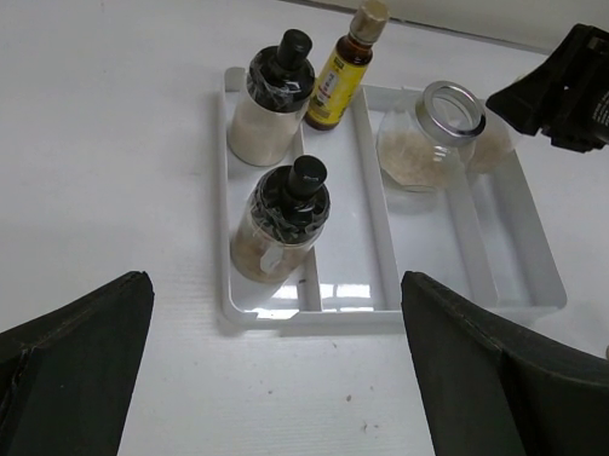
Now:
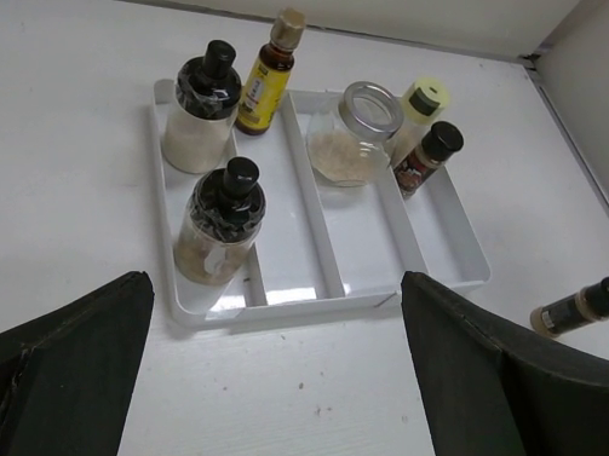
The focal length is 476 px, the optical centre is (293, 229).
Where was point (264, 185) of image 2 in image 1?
[330, 186]
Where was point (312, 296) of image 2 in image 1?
[370, 306]
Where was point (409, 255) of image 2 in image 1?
[476, 270]
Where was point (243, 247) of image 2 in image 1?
[302, 249]
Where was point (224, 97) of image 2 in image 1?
[296, 89]
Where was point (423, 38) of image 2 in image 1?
[511, 36]
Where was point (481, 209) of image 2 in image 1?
[560, 227]
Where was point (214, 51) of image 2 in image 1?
[290, 41]
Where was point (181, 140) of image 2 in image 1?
[247, 131]
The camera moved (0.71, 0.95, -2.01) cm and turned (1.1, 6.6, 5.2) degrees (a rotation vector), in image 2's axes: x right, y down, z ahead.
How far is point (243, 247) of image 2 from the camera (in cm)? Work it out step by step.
In image 1: (302, 249)
Lens distortion: small
Without the rotation = (302, 249) rotated by (-1.1, -6.6, -5.2) degrees = (249, 260)
Disparity in y = 260 − 247 = 13 px
Pixels from centre = 260 − 229 = 31 px
Depth = (focal length × move down − pixels from centre × move ahead) / disparity = (476 × 0.95 − 31 × (-2.01)) / 13 = (452.2 − (-62.31)) / 13 = 514.51 / 13 = 39.6 cm
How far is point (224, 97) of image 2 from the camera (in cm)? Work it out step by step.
In image 1: (296, 89)
Lens distortion: small
Without the rotation = (296, 89) rotated by (-1.1, -6.6, -5.2) degrees = (229, 101)
Disparity in x = 229 − 224 = 5 px, too small to triangulate
Estimated depth ≈ 41.9 cm
